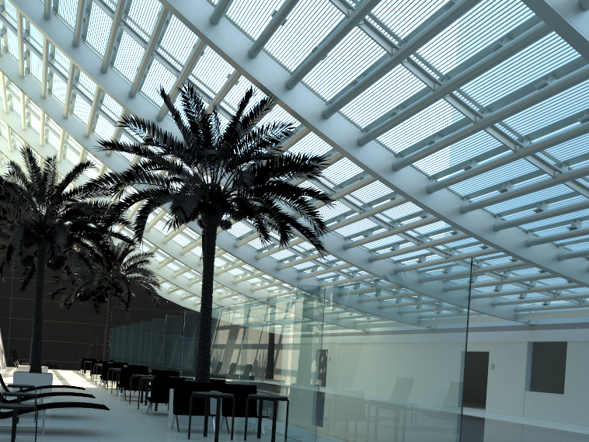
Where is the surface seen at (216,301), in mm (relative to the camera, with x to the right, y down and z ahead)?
(-4425, 4521, 38293)

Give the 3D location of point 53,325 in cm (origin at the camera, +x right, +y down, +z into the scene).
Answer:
(-1496, 635, 4099)

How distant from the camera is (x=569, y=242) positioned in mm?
16587

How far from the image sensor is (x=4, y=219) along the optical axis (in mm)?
17987

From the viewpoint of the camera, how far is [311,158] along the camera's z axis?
14.3 metres

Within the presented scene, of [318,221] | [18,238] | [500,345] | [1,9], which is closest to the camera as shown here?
[318,221]

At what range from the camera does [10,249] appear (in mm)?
19450

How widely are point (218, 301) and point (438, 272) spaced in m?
31.0

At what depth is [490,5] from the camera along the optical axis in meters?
37.5

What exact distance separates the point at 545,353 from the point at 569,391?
4.44m

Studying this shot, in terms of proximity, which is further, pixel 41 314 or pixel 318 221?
pixel 41 314

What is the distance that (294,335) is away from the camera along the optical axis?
10900 millimetres

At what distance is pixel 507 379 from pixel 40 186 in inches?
673

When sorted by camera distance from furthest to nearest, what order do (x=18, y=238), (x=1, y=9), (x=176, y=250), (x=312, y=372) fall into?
(x=176, y=250)
(x=1, y=9)
(x=18, y=238)
(x=312, y=372)

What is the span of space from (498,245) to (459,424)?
9.41 metres

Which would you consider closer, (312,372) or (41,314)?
(312,372)

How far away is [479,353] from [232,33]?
2349 centimetres

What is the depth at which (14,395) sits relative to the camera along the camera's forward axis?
11165mm

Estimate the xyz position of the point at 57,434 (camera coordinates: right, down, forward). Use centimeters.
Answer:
(-371, 327, 999)

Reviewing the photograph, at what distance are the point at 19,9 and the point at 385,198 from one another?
10.9m

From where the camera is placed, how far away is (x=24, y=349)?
1579 inches

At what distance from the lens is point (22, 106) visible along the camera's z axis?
2756 centimetres

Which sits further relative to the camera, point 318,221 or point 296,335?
point 318,221
